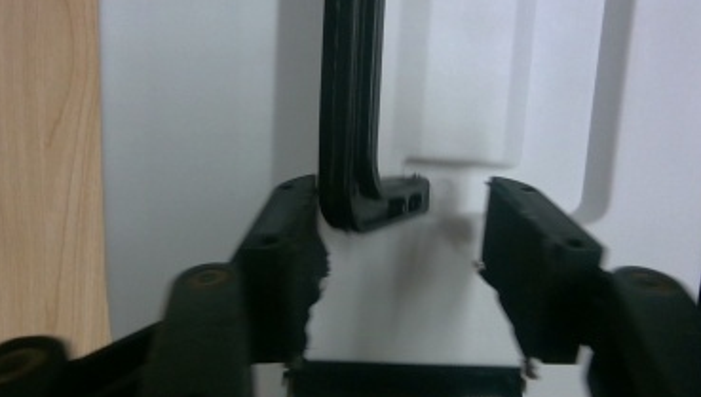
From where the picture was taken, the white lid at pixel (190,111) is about 10.1 cm away.
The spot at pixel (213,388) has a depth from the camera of 4.8 cm.
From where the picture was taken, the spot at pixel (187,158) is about 10.3 cm away.
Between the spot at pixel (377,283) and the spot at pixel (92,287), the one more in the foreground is the spot at pixel (377,283).
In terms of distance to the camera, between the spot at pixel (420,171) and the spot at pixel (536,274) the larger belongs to the spot at pixel (420,171).
